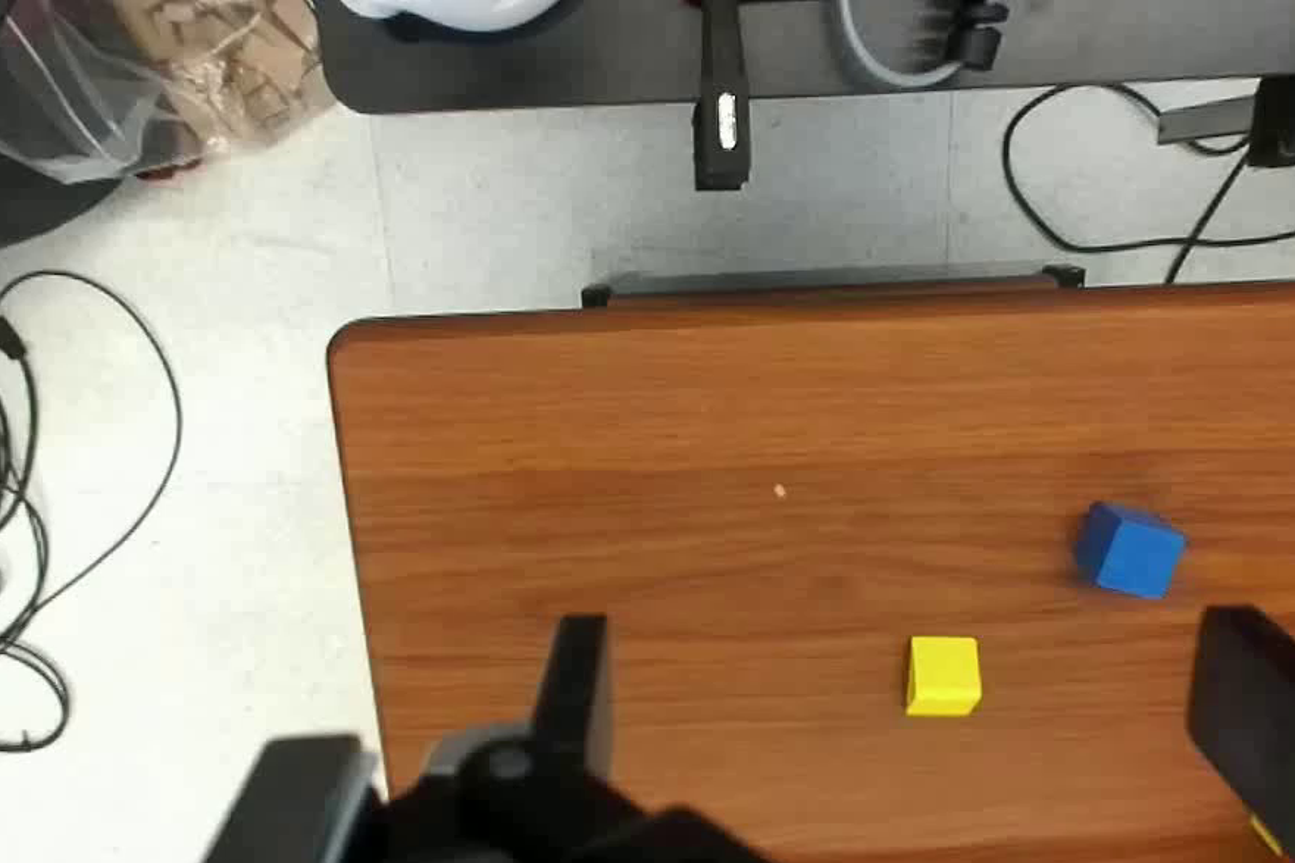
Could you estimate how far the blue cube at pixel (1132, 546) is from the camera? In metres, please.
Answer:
0.456
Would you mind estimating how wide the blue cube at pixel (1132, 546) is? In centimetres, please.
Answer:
4.0
